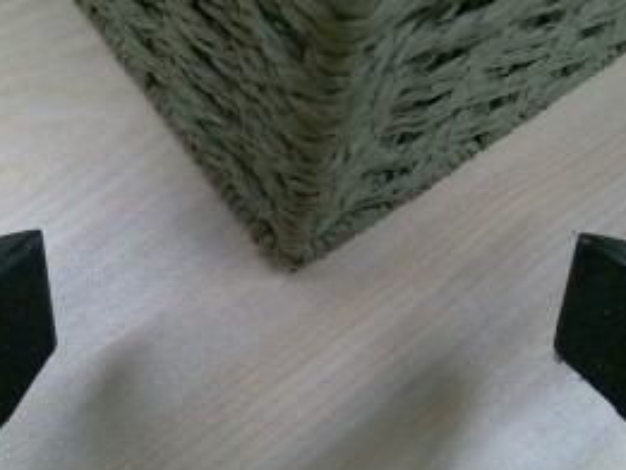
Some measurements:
**Question:** What's the camera depth reading for the surface at column 478, row 408, in inches? Roughly is fine. Reply in plain English.
**Answer:** The surface at column 478, row 408 lies at roughly 4 in from the camera.

**Question:** What distance is the surface at column 142, row 353 from the camera at, in inches? Roughly is fine. Reply in plain English.
**Answer:** The range from the camera to the surface at column 142, row 353 is 4 in.

**Question:** I need the actual distance from the surface at column 269, row 229 to the surface at column 377, row 468, not the on-screen one. (Unit: inches) Roughly is fine. Reply in plain English.
**Answer:** Measured in 3D, the distance from the surface at column 269, row 229 to the surface at column 377, row 468 is 2 in.

**Question:** Please tell me the depth of the surface at column 377, row 468 as seen from the camera. (Unit: inches) Roughly is fine. Reply in plain English.
**Answer:** In this image, the depth of the surface at column 377, row 468 is roughly 4 in.

**Question:** What depth does the camera see the surface at column 466, row 238 at, in inches? Roughly is fine. Reply in plain English.
**Answer:** The surface at column 466, row 238 appears at a camera distance of 5 in.

**Question:** I'd like the distance from the camera to the surface at column 269, row 229. (Unit: inches) Roughly is fine. Reply in plain English.
**Answer:** The surface at column 269, row 229 sits 5 in from the camera.

